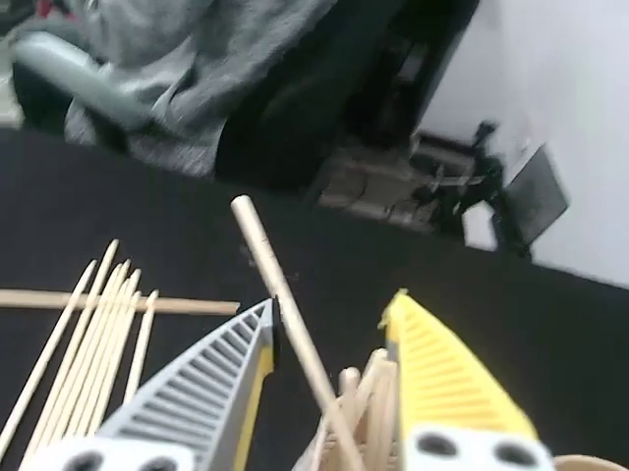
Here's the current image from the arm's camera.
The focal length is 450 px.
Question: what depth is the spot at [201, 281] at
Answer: ~0.403 metres

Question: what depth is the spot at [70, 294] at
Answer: ~0.366 metres

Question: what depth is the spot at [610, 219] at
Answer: ~1.144 metres

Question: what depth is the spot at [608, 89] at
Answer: ~1.238 metres

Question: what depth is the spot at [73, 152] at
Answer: ~0.469 metres

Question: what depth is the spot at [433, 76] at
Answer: ~1.908 metres

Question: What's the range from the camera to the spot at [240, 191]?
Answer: ~0.488 metres

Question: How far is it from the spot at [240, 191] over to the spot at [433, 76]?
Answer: ~1.667 metres

